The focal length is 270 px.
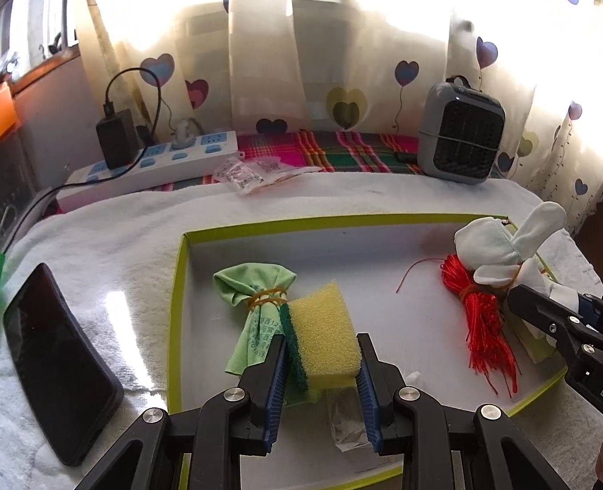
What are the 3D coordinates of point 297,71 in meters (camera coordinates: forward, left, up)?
(0.310, 0.009, 0.230)

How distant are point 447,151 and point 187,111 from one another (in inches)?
13.70

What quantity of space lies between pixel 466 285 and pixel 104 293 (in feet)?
0.849

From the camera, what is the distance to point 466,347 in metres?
0.145

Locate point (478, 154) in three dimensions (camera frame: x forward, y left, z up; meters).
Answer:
(0.289, -0.228, 0.125)

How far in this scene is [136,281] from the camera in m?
0.170

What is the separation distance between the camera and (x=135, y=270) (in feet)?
0.581

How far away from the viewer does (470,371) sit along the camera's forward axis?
0.132 m

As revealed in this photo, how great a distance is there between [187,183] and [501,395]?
34.9 cm

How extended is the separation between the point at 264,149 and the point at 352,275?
0.800 ft

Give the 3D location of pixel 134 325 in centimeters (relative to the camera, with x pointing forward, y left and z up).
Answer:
(14.6, 10.8, -4.8)

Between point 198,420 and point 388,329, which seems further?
point 388,329

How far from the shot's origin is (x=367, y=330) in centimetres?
15.4

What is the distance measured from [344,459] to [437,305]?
0.118m

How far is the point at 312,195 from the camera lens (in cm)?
26.1

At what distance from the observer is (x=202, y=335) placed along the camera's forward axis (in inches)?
5.75

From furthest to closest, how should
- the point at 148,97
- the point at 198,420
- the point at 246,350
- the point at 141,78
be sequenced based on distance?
the point at 148,97 → the point at 141,78 → the point at 246,350 → the point at 198,420

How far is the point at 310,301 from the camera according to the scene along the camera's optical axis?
112mm

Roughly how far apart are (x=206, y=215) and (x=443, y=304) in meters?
0.200

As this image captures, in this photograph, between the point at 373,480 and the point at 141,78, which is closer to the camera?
the point at 373,480

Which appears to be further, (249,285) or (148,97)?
(148,97)

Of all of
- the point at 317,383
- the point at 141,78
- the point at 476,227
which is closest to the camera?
the point at 317,383

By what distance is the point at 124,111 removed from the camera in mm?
251
